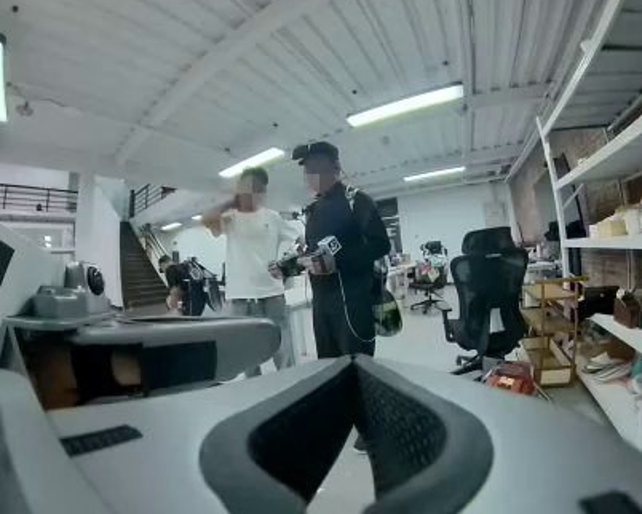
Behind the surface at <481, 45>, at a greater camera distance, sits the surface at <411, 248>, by 3.17 metres.
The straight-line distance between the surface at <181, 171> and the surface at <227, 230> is 3.29 metres.
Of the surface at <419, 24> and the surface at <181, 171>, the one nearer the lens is the surface at <419, 24>.
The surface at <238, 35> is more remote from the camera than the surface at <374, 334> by 0.21 metres.
